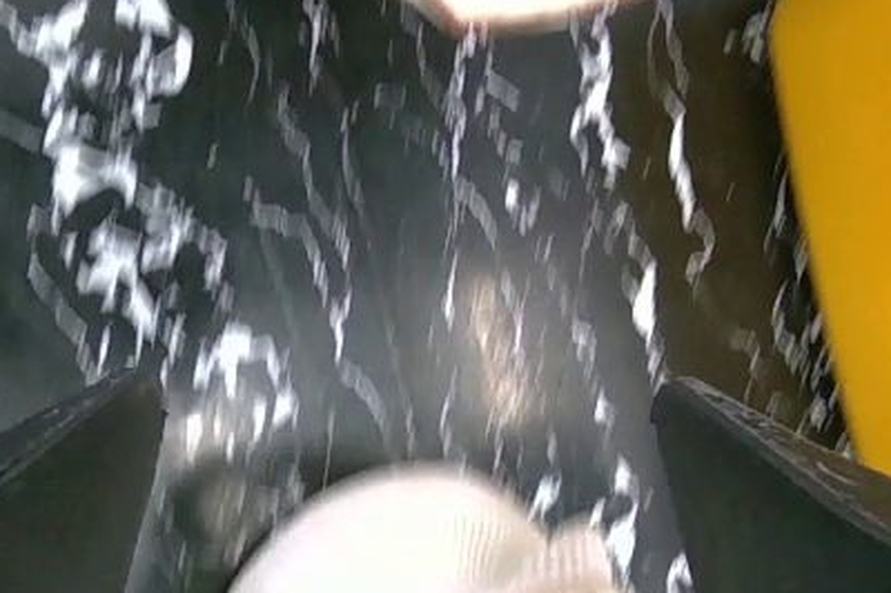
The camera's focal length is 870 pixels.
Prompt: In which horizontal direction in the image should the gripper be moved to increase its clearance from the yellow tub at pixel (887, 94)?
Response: left

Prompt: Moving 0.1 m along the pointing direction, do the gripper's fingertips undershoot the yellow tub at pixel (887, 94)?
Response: Yes.

